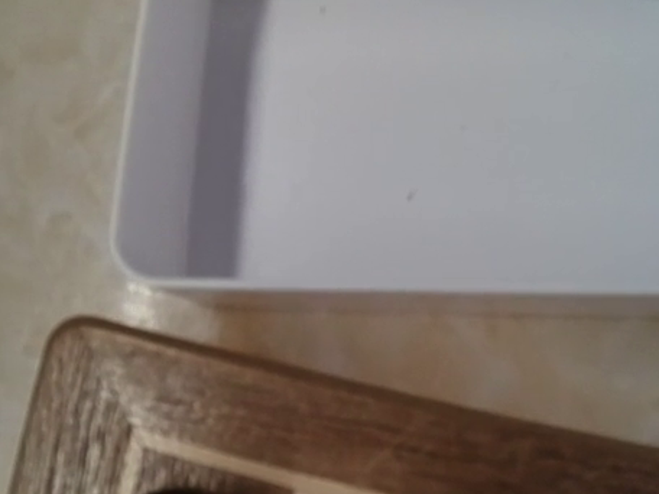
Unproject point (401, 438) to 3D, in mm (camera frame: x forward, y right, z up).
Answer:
(130, 13, -34)

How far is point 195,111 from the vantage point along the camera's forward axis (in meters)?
0.174

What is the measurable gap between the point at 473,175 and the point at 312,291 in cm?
5.5

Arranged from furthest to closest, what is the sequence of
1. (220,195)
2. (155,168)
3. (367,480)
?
(220,195) > (155,168) > (367,480)

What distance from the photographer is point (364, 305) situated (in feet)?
0.497

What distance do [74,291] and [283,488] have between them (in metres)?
0.074

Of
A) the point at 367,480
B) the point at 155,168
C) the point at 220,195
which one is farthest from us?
the point at 220,195

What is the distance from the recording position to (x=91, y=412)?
139 millimetres

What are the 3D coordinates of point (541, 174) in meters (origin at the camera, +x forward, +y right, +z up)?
(0.162, 0.048, 0.016)

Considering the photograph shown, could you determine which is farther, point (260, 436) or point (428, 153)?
point (428, 153)

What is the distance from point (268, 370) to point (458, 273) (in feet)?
0.161

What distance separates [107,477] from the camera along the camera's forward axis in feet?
0.443

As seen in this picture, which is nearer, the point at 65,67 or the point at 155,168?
the point at 155,168

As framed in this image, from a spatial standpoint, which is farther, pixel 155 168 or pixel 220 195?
pixel 220 195

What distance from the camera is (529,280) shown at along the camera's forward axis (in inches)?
6.20

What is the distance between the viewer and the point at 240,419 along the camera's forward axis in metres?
0.134

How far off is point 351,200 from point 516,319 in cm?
4.5

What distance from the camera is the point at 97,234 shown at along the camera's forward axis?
0.566ft

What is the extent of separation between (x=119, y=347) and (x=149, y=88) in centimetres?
5.2

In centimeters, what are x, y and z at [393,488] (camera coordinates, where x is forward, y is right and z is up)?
(12.8, 1.2, -4.3)

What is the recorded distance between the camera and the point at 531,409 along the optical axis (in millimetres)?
152

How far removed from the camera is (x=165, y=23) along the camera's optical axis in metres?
0.154

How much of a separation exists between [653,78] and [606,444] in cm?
8.8
